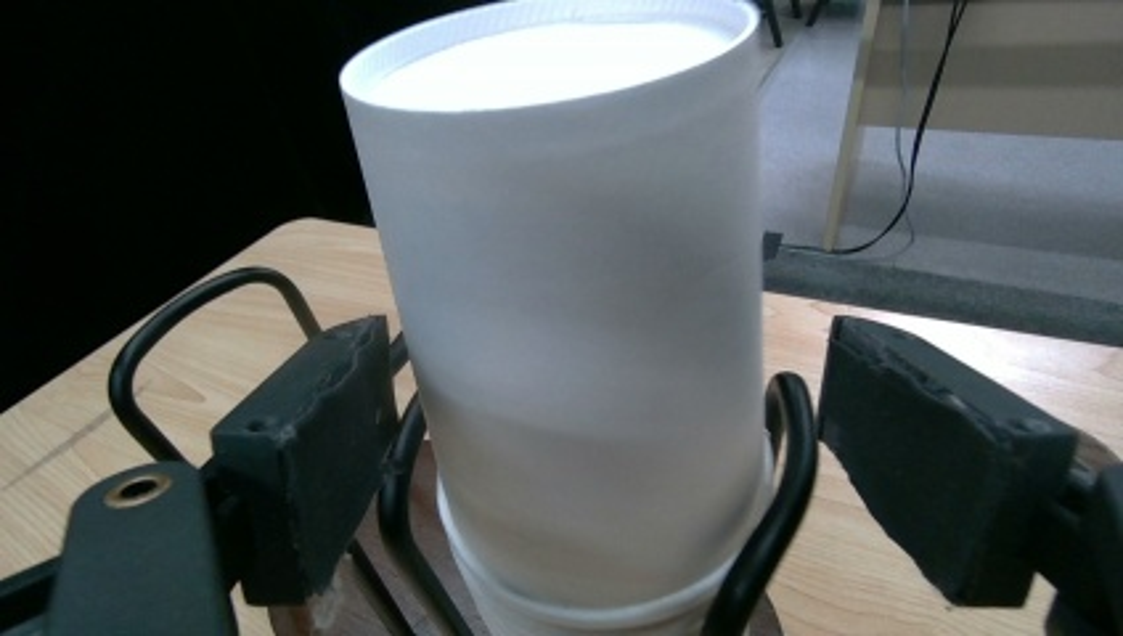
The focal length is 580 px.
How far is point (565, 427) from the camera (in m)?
0.084
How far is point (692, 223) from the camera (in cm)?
7.2
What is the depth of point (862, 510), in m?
0.236
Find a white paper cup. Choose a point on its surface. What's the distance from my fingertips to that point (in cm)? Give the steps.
Where the fingertips would meet: pixel (604, 351), depth: about 11.2 cm
White paper cup: pixel (562, 192), depth: about 6.6 cm
Forward = object depth - fingertip depth = 6.6 - 11.2 = -4.6 cm
Right of the fingertips: about -0.8 cm
Down from the fingertips: about -2.1 cm
Distance = sqrt(forward^2 + right^2 + down^2) = sqrt((-4.6)^2 + (-0.8)^2 + (-2.1)^2) = 5.1 cm
